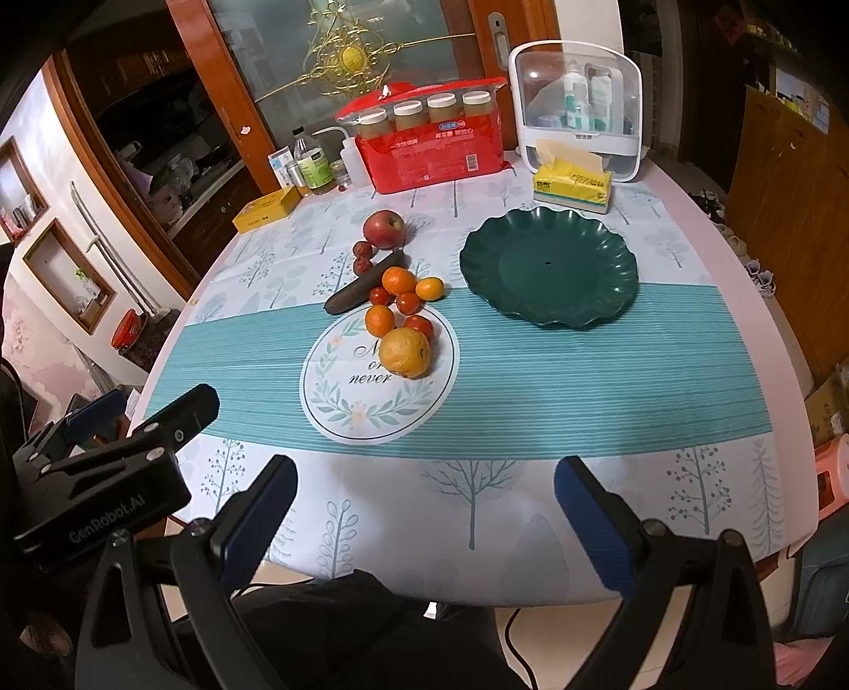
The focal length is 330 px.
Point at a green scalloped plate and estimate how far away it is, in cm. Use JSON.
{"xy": [549, 265], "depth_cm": 40.0}
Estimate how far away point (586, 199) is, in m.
0.445
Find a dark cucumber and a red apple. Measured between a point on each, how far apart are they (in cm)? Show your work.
Dark cucumber: at (366, 289), depth ≈ 43.1 cm
Red apple: at (384, 227), depth ≈ 46.5 cm
Offset across the image ≈ 10.9 cm
Depth offset = 46.5 − 43.1 = 3.4 cm
Distance = √(offset across the image² + depth offset²) = √(10.9² + 3.4²) = 11.4 cm
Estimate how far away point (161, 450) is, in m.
0.073
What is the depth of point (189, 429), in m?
0.109
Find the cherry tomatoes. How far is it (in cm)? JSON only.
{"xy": [408, 302], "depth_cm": 40.0}
